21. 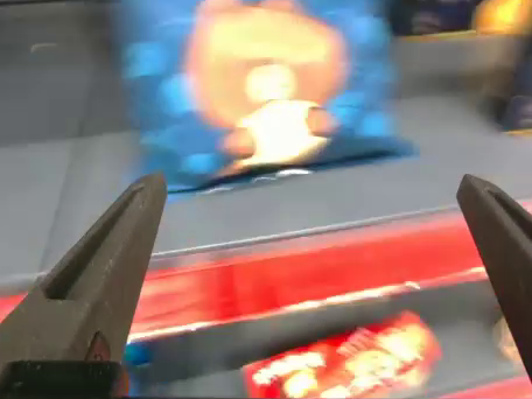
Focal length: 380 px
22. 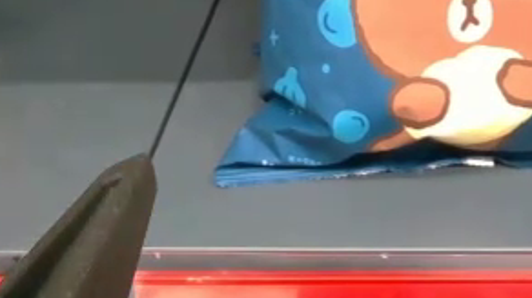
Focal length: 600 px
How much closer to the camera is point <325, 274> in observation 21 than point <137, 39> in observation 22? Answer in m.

0.152 meters

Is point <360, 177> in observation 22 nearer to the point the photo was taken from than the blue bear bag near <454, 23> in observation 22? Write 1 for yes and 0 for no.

0

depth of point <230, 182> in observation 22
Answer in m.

0.264 meters

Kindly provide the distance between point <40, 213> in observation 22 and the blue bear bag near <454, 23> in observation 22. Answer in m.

0.186 meters

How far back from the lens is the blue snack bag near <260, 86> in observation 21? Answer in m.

0.214 meters

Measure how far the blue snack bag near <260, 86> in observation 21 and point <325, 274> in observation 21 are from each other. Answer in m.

0.119 meters

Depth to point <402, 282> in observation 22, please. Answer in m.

0.220 meters

